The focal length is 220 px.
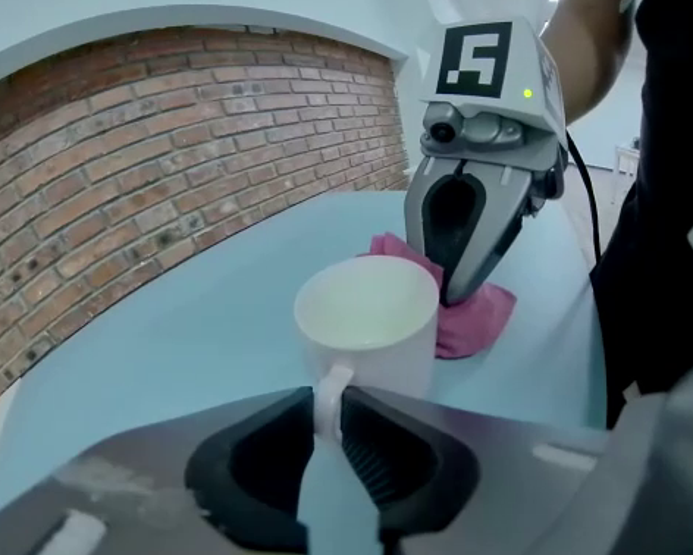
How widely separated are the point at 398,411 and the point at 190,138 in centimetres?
71.5

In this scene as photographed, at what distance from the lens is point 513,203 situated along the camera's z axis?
117mm

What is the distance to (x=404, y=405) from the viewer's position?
0.09 metres

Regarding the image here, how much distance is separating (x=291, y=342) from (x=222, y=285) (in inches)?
8.73

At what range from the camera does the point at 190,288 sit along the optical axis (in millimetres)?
378

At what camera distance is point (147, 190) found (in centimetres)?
40.0

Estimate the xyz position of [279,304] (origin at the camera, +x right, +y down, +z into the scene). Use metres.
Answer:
(-0.090, 0.037, 0.288)

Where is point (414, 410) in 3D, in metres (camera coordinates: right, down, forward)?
(0.028, 0.053, 0.081)

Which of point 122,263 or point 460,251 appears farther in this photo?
point 122,263

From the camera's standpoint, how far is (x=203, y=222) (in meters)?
0.54

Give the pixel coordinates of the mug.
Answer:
[367,326]

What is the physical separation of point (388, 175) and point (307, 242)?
1004 millimetres

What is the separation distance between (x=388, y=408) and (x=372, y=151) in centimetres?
122.1

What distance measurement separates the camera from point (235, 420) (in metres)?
0.06

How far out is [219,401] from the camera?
0.17m

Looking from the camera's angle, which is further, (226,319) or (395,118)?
(395,118)

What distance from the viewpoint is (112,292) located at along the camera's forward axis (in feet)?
1.23

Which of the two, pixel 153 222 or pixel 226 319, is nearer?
pixel 226 319
